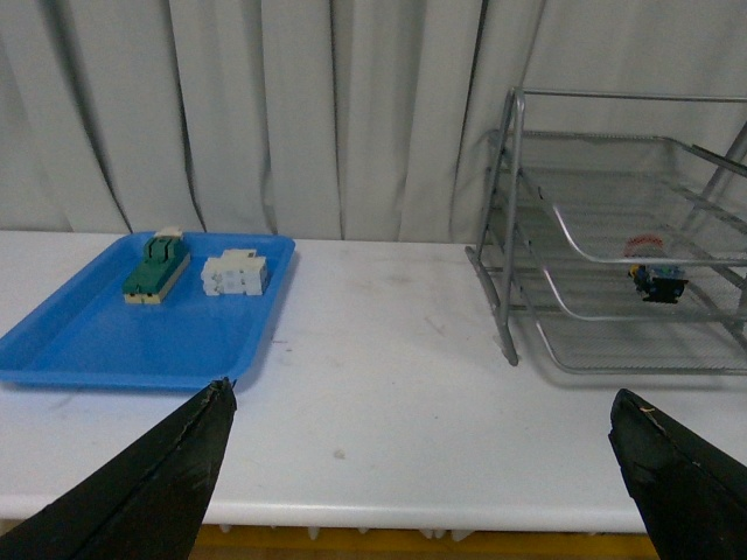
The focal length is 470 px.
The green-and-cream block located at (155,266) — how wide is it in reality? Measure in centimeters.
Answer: 5.4 cm
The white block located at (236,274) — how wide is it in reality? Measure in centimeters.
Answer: 8.3 cm
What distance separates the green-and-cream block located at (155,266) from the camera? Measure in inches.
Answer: 24.7 in
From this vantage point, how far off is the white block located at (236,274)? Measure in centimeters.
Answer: 61.5 cm
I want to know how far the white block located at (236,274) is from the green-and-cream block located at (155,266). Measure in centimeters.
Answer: 11.5 cm
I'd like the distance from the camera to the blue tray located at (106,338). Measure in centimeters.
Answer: 54.6 cm
